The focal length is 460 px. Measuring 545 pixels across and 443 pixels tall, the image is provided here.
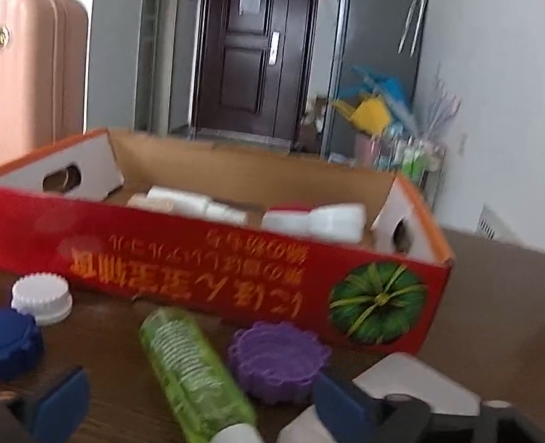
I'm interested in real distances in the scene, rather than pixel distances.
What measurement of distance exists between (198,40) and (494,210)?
391.0cm

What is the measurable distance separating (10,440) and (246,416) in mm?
130

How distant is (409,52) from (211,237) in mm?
2863

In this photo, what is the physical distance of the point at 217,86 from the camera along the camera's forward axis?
4.632 meters

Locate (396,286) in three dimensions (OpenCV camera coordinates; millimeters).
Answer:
(73, 37, 261)

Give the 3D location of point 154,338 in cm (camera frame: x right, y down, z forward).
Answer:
(-5.9, 5.9, 22.1)

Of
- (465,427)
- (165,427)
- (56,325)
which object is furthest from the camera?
(56,325)

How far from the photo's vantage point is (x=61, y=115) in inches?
19.96

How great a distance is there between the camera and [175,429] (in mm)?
196

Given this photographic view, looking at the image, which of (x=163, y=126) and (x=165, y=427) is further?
(x=163, y=126)

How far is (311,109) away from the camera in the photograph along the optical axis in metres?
4.420

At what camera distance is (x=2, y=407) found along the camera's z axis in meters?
0.074

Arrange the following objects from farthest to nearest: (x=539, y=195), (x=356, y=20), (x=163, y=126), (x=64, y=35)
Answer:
1. (x=163, y=126)
2. (x=356, y=20)
3. (x=539, y=195)
4. (x=64, y=35)

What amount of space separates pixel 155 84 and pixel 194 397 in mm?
3987

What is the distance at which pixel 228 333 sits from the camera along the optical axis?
0.908ft

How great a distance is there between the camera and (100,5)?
2494 millimetres

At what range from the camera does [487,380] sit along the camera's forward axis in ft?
0.886

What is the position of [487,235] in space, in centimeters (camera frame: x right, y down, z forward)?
(66.8, 2.9, 130.8)

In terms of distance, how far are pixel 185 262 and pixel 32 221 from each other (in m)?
0.109

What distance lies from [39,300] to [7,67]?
0.315 meters

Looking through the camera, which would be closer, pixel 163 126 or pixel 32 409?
pixel 32 409

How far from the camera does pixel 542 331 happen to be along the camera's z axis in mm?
346

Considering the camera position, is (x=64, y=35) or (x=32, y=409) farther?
(x=64, y=35)
